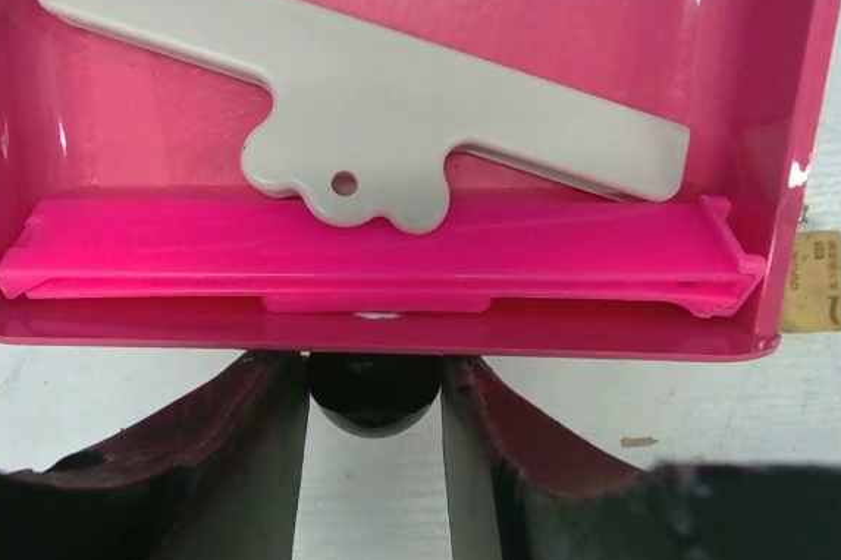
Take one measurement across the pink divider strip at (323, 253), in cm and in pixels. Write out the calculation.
Physical size ≈ 15.6 cm
Opposite edges: (8, 250), (764, 258)
Apparent size = √((764 − 8)² + (258 − 250)²) = 756 px
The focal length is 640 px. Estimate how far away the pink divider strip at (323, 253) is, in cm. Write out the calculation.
Depth = focal length × physical size ÷ apparent size = 640 × 15.6 ÷ 756 = 13.2 cm
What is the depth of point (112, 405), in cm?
20.6
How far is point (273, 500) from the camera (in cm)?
10.9
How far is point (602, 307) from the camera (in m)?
0.14
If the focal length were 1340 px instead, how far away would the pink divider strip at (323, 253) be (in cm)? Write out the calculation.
Depth = focal length × physical size ÷ apparent size = 1340 × 15.6 ÷ 756 = 27.7 cm
